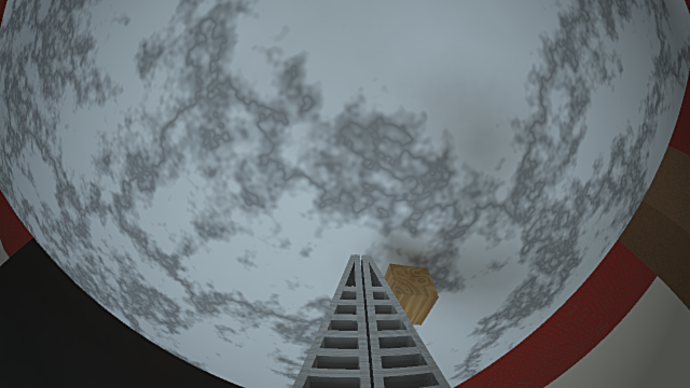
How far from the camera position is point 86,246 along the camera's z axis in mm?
179

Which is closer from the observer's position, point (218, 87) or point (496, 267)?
point (218, 87)

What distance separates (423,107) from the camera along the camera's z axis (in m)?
0.13

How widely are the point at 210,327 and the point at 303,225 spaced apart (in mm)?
168

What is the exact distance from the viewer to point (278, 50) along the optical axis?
4.68 inches

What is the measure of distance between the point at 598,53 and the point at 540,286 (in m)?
0.22

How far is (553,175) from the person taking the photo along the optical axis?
0.479 ft

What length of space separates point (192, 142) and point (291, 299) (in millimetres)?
137

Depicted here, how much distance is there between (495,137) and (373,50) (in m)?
0.09

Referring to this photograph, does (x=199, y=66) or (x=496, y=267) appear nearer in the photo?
(x=199, y=66)

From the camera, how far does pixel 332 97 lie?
0.13 metres

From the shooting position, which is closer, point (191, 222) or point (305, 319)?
point (191, 222)

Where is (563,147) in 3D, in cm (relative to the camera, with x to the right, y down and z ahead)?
(15.8, -3.4, 13.7)

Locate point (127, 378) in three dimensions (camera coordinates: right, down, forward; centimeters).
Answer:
(-42.3, 36.0, 27.7)

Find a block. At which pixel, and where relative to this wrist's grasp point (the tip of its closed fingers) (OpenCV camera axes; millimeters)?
[412,290], offset (35, 26, 29)

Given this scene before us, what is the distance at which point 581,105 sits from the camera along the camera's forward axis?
12.3 centimetres

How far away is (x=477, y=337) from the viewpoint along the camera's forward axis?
0.22 meters

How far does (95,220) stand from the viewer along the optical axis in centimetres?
16.5
